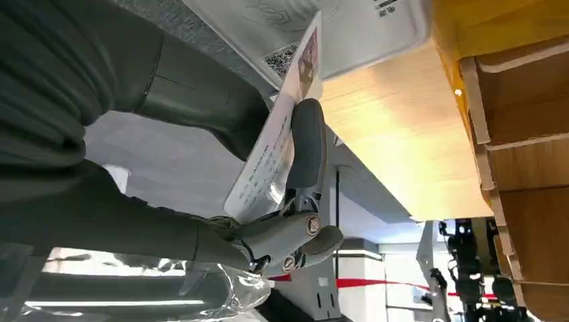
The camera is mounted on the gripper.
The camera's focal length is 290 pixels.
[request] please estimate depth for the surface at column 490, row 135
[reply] Depth: 10.4 centimeters.
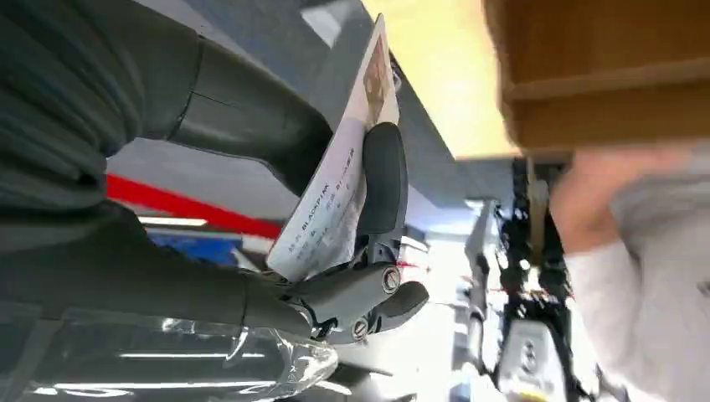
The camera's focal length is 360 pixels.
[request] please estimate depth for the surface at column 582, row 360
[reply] Depth: 170.3 centimeters.
